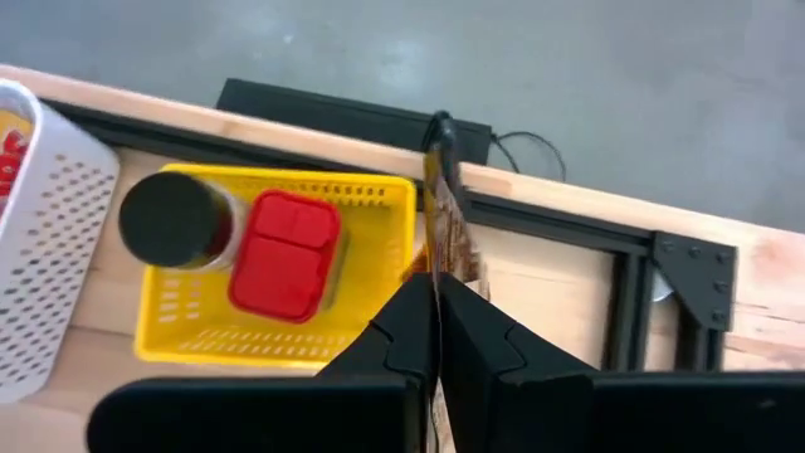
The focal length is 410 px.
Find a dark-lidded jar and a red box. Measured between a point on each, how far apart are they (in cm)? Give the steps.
Dark-lidded jar: pixel (175, 218), depth ≈ 17.9 cm
Red box: pixel (288, 253), depth ≈ 21.0 cm
Offset in the image plane ≈ 4.5 cm
Depth offset = 21.0 - 17.9 = 3.1 cm
Distance = √(offset in the image plane² + depth offset²) = √(4.5² + 3.1²) = 5.5 cm
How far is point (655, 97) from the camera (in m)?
1.214
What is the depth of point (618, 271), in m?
0.297
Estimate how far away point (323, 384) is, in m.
0.035
